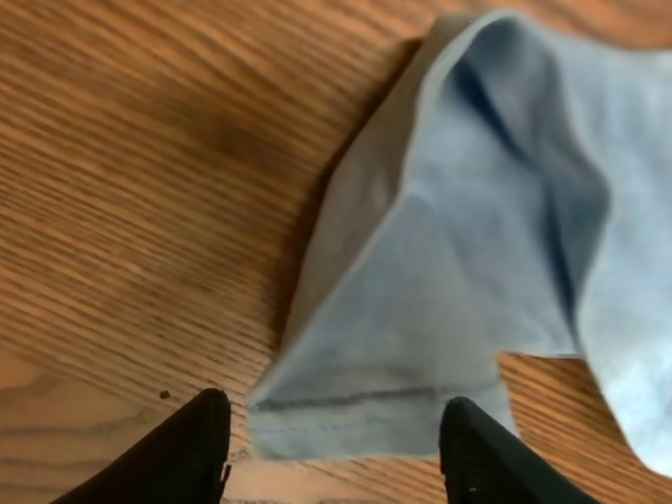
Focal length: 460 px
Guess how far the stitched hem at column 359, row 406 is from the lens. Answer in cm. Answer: about 11.3 centimetres
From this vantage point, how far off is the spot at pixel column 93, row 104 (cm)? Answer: about 12.4 centimetres
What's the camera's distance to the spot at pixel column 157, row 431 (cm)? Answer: about 7.2 centimetres
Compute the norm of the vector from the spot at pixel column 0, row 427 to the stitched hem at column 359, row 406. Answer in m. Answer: about 0.113 metres
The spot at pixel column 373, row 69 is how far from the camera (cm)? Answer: about 12.6 centimetres
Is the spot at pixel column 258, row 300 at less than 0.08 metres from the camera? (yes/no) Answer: no
